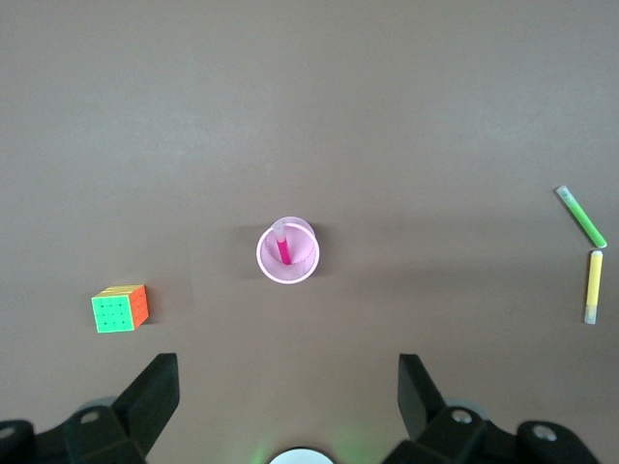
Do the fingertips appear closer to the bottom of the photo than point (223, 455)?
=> no
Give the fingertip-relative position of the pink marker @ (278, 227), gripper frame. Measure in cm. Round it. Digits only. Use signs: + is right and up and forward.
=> -4, 4, 38
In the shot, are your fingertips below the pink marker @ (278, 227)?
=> yes
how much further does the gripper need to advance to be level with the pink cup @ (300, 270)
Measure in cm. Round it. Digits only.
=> 42
